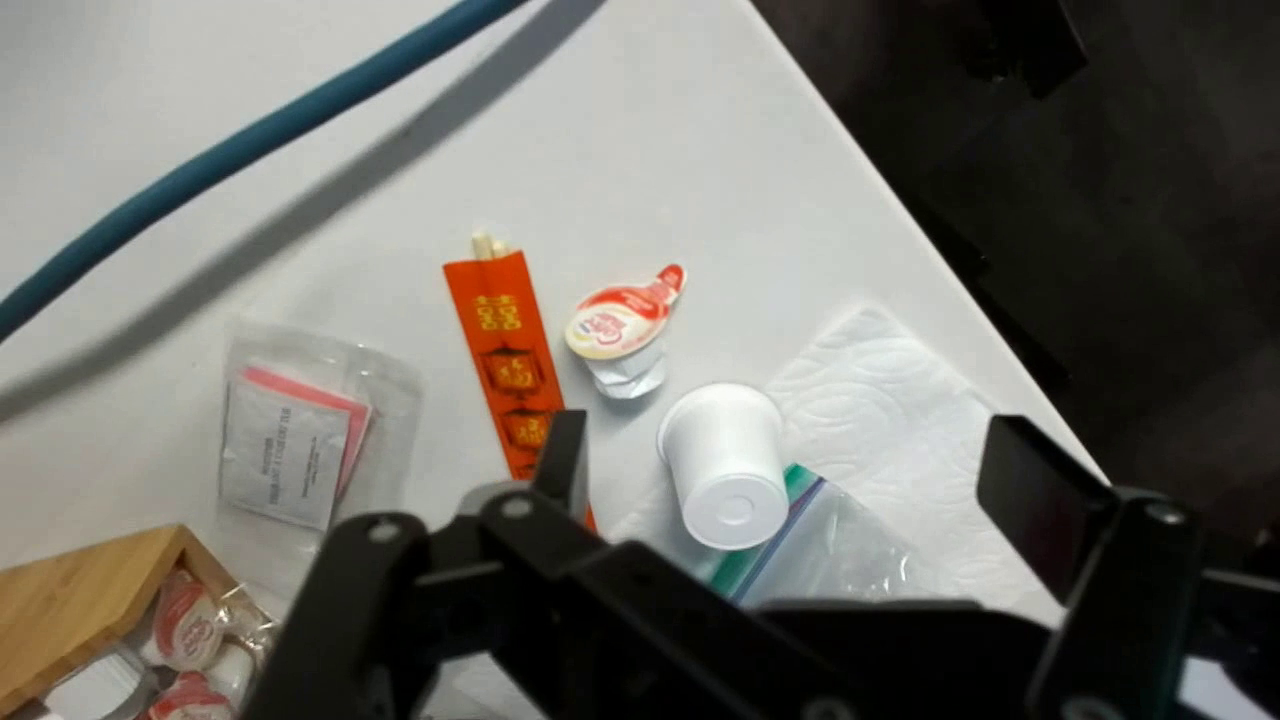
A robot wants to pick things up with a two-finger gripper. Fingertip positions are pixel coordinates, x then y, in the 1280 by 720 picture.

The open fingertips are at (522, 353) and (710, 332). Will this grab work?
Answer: Yes

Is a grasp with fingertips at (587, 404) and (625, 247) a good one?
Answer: Yes

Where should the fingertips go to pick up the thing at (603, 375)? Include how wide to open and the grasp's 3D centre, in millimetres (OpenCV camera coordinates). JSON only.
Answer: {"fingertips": [[521, 344], [721, 291]], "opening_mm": 72, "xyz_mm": [-9, -16, 253]}

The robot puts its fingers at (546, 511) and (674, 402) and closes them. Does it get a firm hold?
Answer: No

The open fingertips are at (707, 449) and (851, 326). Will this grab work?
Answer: No

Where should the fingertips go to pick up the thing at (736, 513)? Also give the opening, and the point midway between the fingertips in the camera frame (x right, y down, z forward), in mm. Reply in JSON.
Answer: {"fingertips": [[646, 469], [807, 432]], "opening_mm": 63, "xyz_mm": [31, 34, 279]}

